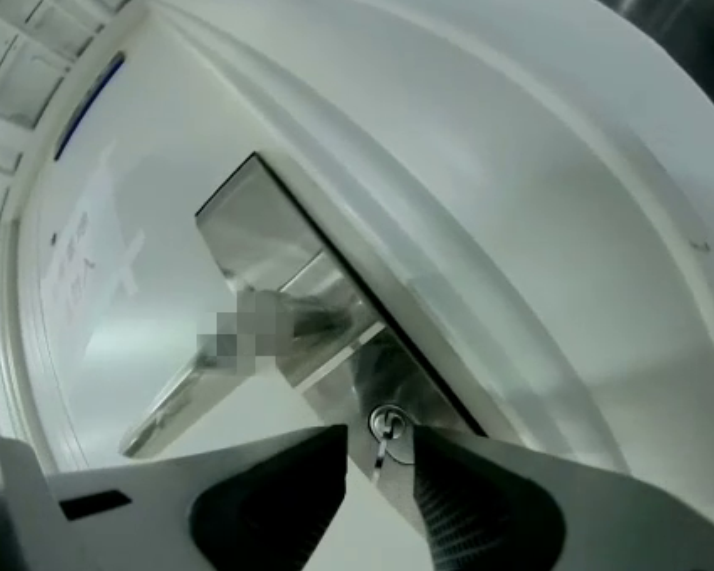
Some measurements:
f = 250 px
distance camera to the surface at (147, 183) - 21.5 cm
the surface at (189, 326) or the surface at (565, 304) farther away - the surface at (189, 326)
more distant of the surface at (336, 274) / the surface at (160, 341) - the surface at (160, 341)
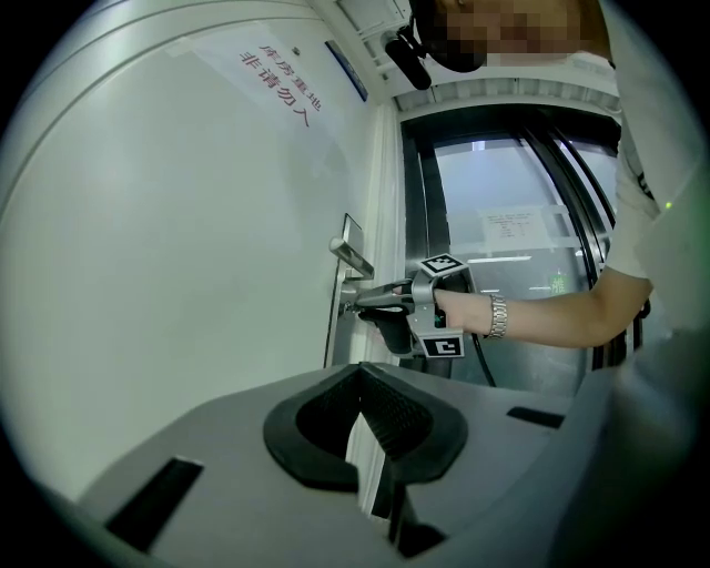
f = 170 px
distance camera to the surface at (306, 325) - 24.8 cm
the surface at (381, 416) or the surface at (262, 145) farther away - the surface at (262, 145)
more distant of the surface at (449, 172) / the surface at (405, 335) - the surface at (449, 172)
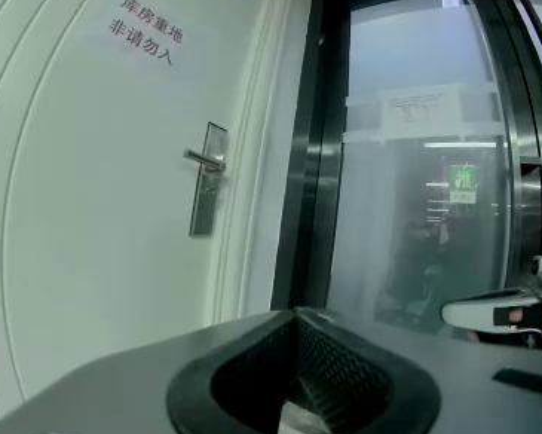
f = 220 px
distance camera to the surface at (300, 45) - 89.3 cm
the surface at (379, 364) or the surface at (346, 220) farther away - the surface at (346, 220)
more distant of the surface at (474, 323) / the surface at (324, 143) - the surface at (324, 143)
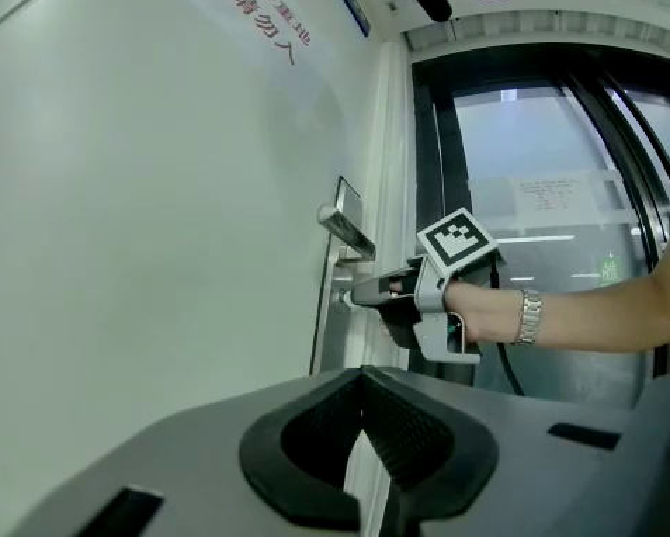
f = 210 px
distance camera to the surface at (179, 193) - 14.9 cm
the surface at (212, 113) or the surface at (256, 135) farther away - the surface at (256, 135)
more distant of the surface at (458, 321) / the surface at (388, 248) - the surface at (388, 248)
